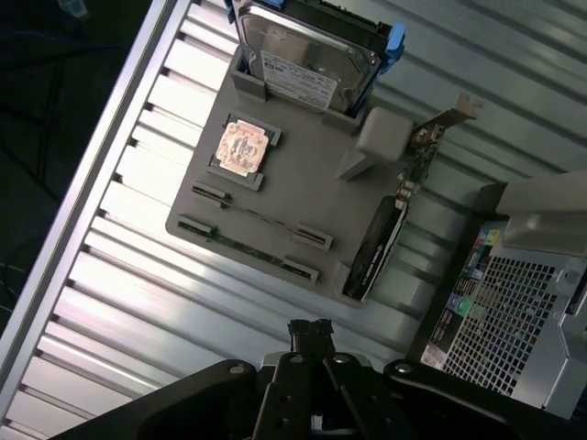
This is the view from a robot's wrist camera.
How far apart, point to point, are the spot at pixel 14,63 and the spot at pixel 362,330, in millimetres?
I get 1339 millimetres.
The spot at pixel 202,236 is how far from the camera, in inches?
That's 13.4 inches.
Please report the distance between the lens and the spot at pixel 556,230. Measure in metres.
Its depth is about 0.255 metres.
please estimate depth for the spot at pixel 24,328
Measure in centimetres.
About 37.1 centimetres from the camera.
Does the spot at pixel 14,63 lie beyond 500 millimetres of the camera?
Yes
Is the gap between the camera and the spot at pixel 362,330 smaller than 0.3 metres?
No
